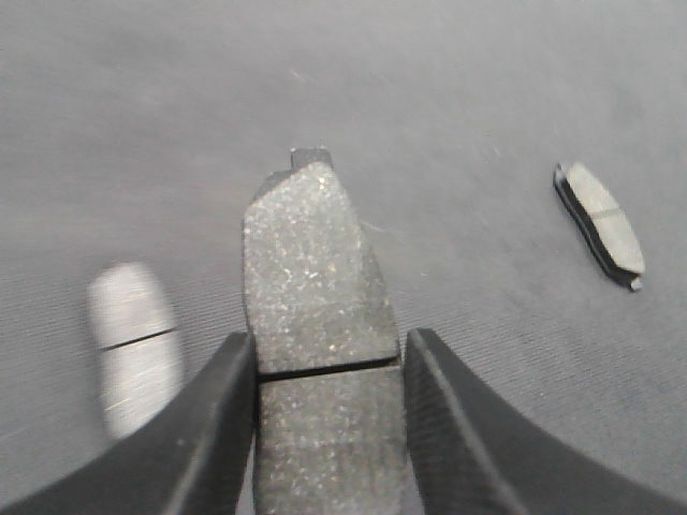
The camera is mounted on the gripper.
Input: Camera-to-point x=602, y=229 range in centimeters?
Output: about 40.2 cm
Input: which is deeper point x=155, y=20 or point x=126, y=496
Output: point x=155, y=20
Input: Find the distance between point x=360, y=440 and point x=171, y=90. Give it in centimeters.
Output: about 34.8 cm
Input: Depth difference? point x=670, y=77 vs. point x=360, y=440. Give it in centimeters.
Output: about 43.7 cm
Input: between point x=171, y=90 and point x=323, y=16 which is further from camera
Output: point x=323, y=16
